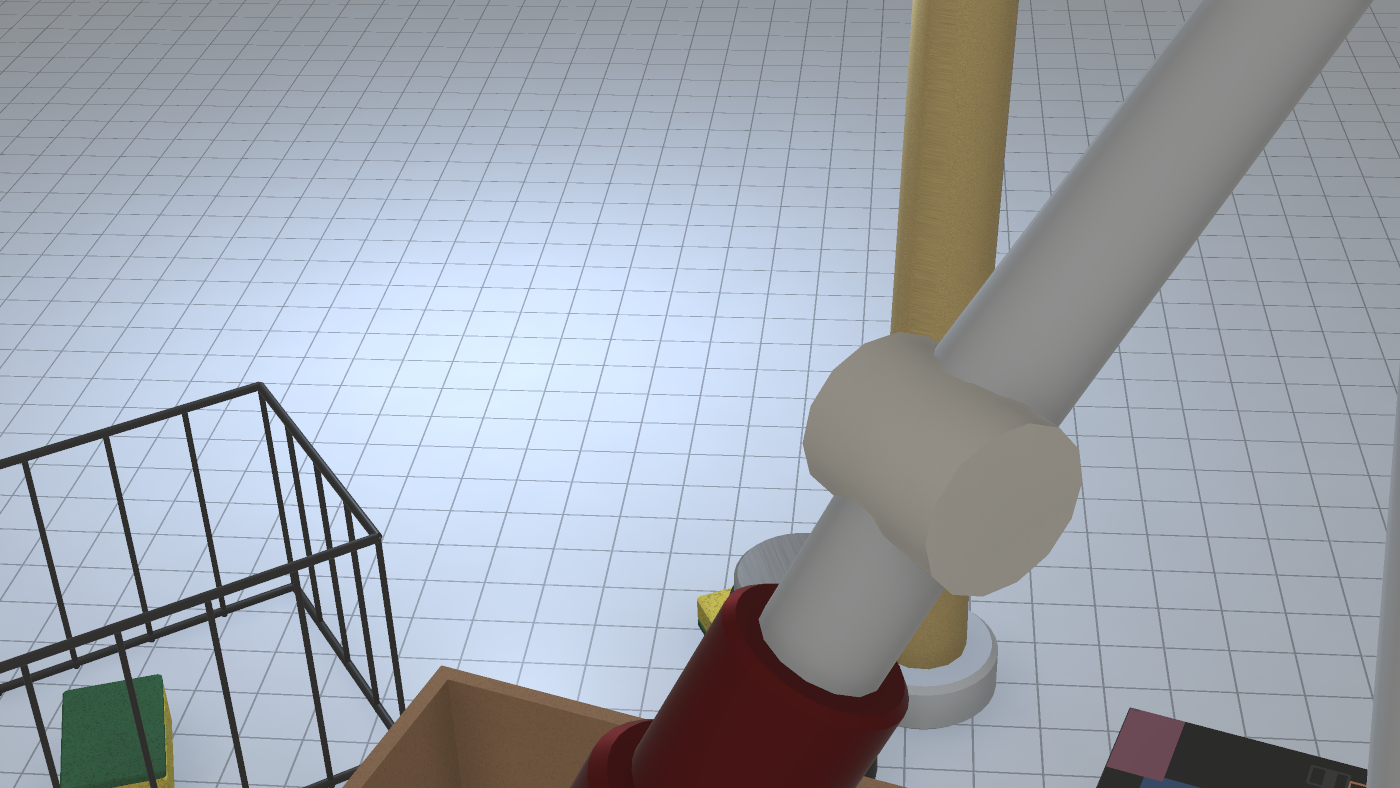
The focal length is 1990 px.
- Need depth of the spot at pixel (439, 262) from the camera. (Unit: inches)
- 70.3 inches.
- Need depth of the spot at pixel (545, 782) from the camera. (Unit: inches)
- 44.3 inches.
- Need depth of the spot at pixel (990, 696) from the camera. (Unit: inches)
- 49.4 inches.
